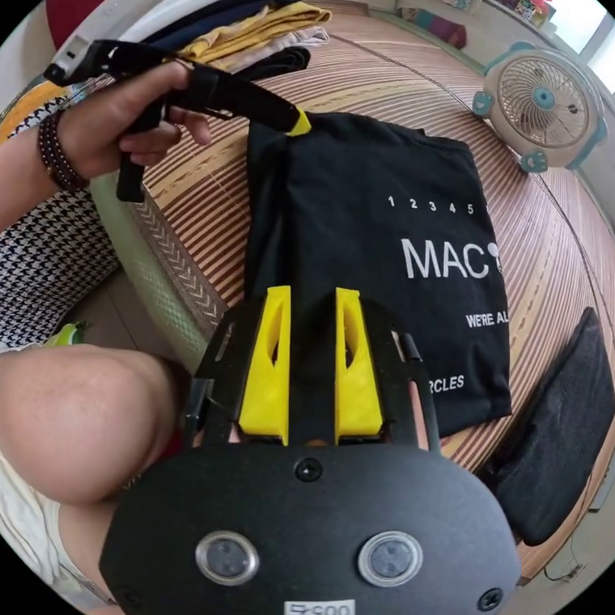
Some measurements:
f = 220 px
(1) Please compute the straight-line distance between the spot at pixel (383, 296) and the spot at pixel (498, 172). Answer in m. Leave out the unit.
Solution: 0.420
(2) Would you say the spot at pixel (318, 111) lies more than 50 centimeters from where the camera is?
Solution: Nope
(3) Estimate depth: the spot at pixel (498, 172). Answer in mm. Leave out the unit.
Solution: 307
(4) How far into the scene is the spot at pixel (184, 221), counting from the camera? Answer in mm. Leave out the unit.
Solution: 246
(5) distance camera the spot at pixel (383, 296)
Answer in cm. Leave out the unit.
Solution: 21.8
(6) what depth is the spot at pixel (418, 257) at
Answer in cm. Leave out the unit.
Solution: 22.8
